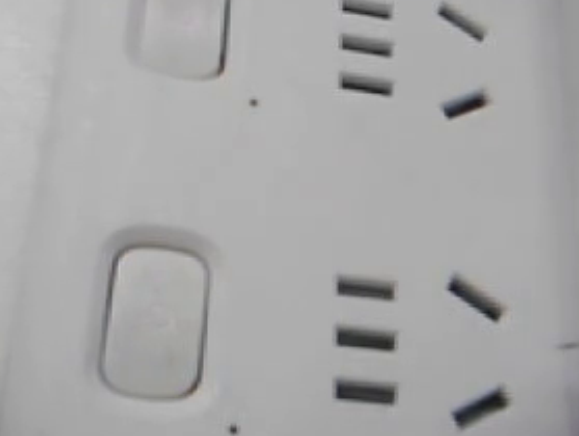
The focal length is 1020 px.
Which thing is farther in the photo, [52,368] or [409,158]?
[409,158]

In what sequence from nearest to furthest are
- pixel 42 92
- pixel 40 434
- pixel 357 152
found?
pixel 40 434 → pixel 357 152 → pixel 42 92

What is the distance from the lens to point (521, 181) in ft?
0.440

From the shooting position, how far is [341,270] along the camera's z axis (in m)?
0.123

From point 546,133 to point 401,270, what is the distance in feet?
0.101

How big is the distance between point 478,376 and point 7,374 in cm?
5.4

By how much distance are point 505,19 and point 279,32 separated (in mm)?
34

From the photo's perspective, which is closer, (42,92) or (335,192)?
(335,192)

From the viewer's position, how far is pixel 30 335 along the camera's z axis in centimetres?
11.4

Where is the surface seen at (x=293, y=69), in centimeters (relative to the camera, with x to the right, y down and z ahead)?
(0.1, -1.9, 13.3)

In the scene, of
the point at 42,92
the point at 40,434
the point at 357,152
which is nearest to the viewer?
the point at 40,434

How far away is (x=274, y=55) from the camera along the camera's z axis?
0.133m

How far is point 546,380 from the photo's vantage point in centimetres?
11.1

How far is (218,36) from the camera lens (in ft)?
0.433

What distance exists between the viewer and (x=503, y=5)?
14.5cm

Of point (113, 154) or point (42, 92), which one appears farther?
point (42, 92)

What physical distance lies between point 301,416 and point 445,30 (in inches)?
2.28

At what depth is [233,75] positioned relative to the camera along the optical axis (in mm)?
130

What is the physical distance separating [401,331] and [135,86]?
1.75 inches

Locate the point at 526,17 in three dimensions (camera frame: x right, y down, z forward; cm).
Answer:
(3.4, -2.9, 14.5)

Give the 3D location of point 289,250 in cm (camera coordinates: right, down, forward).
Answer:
(0.0, 0.4, 12.3)

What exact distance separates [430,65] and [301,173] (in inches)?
1.00

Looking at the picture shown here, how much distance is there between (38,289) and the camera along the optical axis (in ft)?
0.382
